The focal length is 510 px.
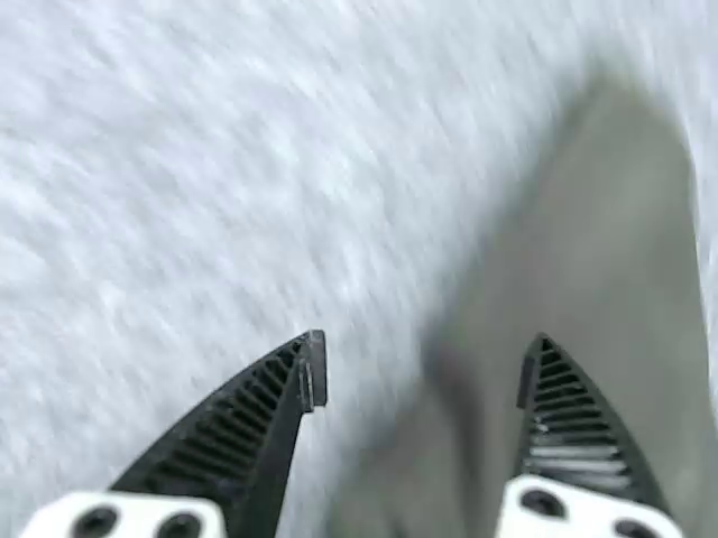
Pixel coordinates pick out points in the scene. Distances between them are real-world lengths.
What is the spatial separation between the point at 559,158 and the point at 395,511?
0.14m

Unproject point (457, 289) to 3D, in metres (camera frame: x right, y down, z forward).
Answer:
(0.038, 0.009, 0.175)

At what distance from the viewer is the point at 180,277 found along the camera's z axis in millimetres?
152

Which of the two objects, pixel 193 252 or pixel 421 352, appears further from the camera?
pixel 421 352

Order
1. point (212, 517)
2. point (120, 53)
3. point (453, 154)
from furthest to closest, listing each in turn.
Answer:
point (453, 154) → point (120, 53) → point (212, 517)

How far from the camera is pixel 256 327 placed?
0.526 feet

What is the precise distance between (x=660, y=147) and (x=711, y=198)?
0.03 meters

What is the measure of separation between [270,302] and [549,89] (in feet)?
0.38

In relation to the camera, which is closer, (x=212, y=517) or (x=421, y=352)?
(x=212, y=517)

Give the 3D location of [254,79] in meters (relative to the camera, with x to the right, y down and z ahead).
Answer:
(-0.027, -0.054, 0.151)

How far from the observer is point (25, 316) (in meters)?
0.15

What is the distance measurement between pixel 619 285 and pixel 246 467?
0.528 feet

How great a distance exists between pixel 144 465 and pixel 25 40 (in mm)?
119

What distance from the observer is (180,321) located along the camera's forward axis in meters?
0.15

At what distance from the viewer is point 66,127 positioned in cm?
14.1

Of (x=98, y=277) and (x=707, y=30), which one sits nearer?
(x=98, y=277)

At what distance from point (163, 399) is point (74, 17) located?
11.1 centimetres

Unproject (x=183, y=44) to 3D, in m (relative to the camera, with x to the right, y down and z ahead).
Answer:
(-0.046, -0.062, 0.146)

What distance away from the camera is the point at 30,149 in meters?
0.14

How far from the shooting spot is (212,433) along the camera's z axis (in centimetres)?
9.1

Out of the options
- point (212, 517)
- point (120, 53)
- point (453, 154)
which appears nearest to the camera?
point (212, 517)

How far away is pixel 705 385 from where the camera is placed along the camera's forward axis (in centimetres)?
20.8

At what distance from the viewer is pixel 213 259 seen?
0.15 metres
